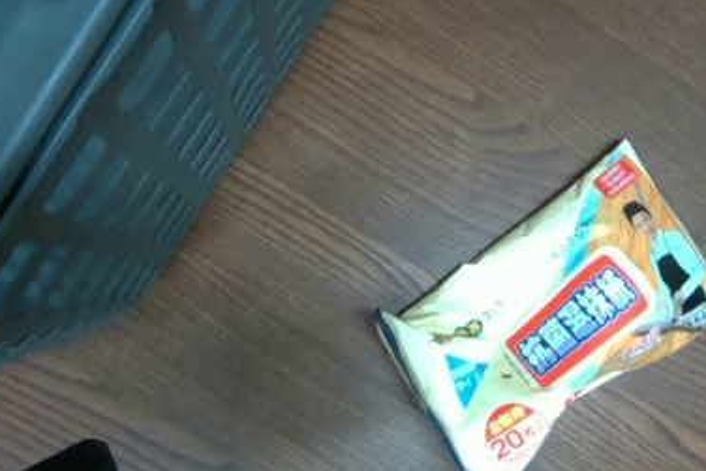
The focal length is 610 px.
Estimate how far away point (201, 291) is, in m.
0.378
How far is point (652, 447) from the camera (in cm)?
40.4
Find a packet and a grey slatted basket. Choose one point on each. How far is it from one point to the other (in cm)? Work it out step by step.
Packet: pixel (588, 295), depth: about 36.7 cm
Grey slatted basket: pixel (21, 211), depth: about 15.1 cm
Gap across the image: about 20.2 cm
Depth gap = 36.7 - 15.1 = 21.6 cm
Distance = sqrt(gap across the image^2 + depth gap^2) = sqrt(20.2^2 + 21.6^2) = 29.6 cm
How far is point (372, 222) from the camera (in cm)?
39.4
